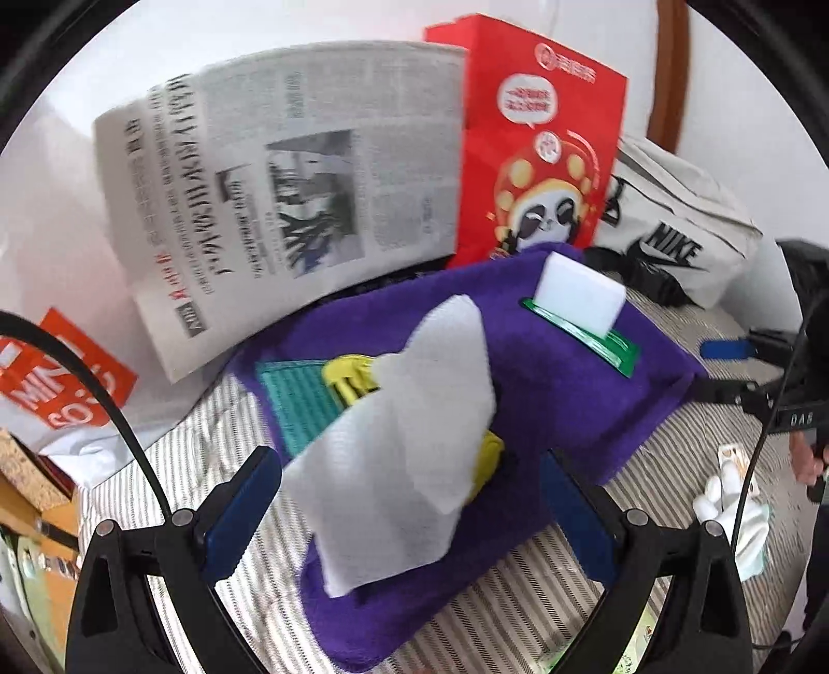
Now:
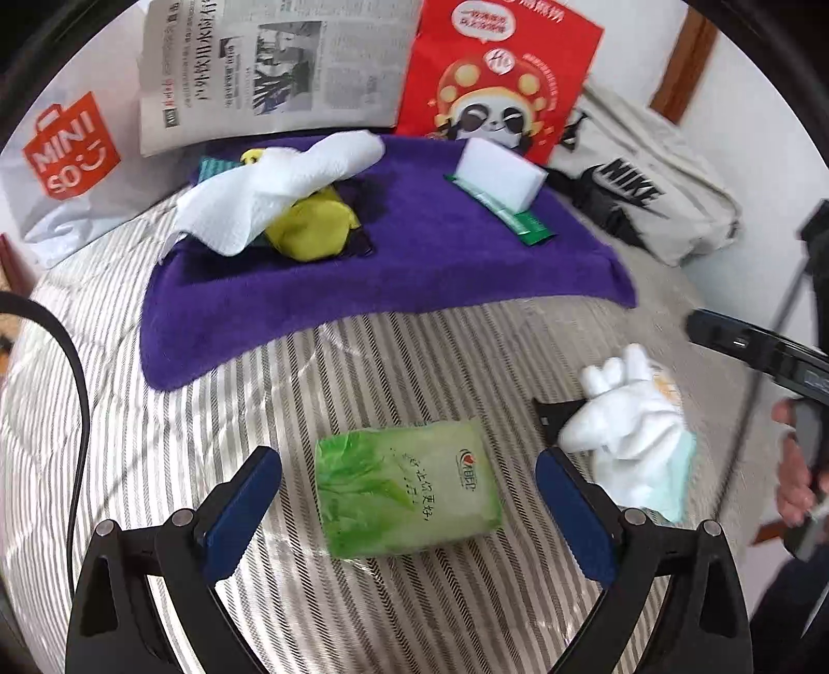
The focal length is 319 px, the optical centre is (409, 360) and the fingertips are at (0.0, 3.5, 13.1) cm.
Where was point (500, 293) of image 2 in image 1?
[623, 452]
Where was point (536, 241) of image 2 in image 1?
[632, 369]
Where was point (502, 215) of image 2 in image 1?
[593, 346]
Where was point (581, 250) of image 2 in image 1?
[670, 367]
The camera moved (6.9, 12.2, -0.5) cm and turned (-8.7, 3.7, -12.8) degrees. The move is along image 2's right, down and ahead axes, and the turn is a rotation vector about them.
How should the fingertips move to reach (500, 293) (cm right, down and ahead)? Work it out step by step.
Same point in image 1: (623, 452)
Lens distortion: too large to triangulate
Estimated depth ≈ 21.3 cm
Right of the camera ≈ 6.3 cm
Down from the camera ≈ -4.7 cm
From the fingertips = (right, down, depth) - fingertips = (6.3, -4.7, 21.3) - (0.0, 3.5, 13.1) = (6.3, -8.2, 8.2) cm
Is that point where the fingertips would close? no
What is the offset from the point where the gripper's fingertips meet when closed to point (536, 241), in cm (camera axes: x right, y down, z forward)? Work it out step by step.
Same point in image 1: (632, 369)
Lens distortion: too large to triangulate
Estimated depth ≈ 26.2 cm
Right of the camera ≈ 11.7 cm
Down from the camera ≈ -11.0 cm
From the fingertips = (right, down, depth) - fingertips = (11.7, -11.0, 26.2) - (0.0, 3.5, 13.1) = (11.7, -14.5, 13.1) cm
Is that point where the fingertips would close? no
